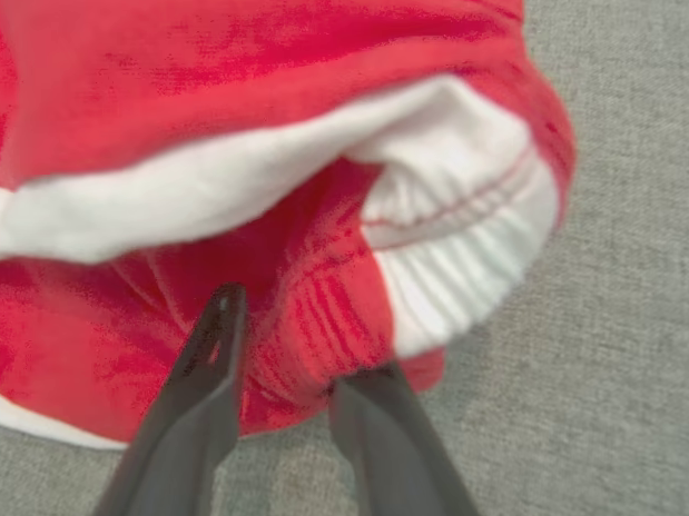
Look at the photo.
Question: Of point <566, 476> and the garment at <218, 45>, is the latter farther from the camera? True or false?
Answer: false

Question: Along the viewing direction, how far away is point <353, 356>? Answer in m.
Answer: 0.078 m

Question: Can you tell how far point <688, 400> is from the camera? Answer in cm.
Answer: 12.5 cm

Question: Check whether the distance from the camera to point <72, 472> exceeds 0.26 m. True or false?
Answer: false

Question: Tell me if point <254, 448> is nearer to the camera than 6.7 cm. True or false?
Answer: false

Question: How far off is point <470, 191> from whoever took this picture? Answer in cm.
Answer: 7.1 cm

